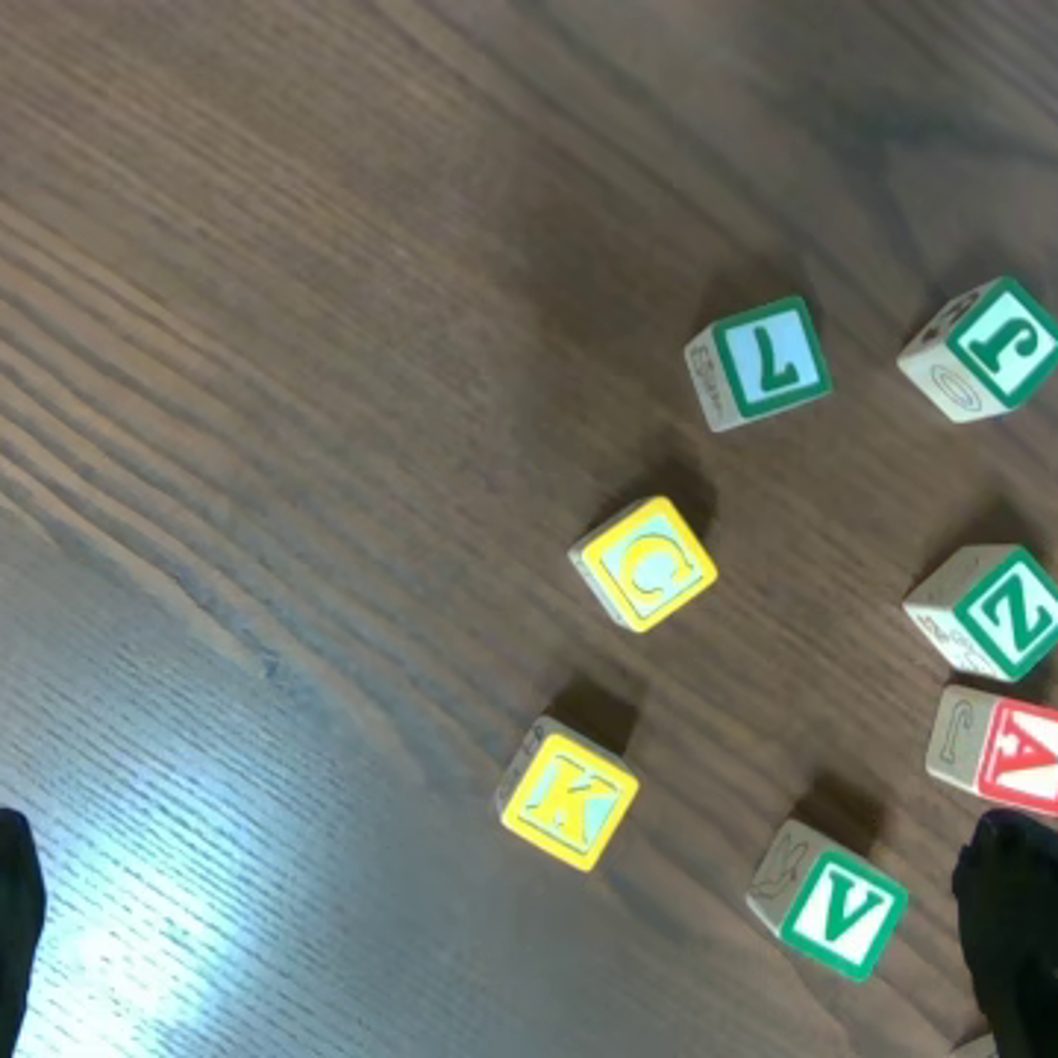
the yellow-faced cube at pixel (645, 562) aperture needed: 3.2 cm
